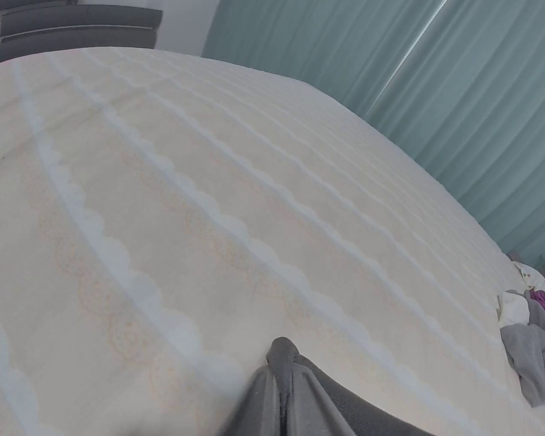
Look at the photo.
Out of the spot at pixel column 288, row 73 and the spot at pixel column 397, row 287, the one further from the camera is the spot at pixel column 288, row 73.
From the viewpoint of this photo, the spot at pixel column 351, row 129 is 0.66 meters away.
The spot at pixel column 88, row 336 has a depth from the camera of 0.07 meters.
From the camera's viewpoint, the closer of the spot at pixel column 174, row 434 and the spot at pixel column 448, row 110 is the spot at pixel column 174, row 434.
The z-distance from the camera to the spot at pixel column 160, row 227 is 0.13 meters.
The spot at pixel column 160, row 227 and the spot at pixel column 288, row 73 are 1.76 meters apart.
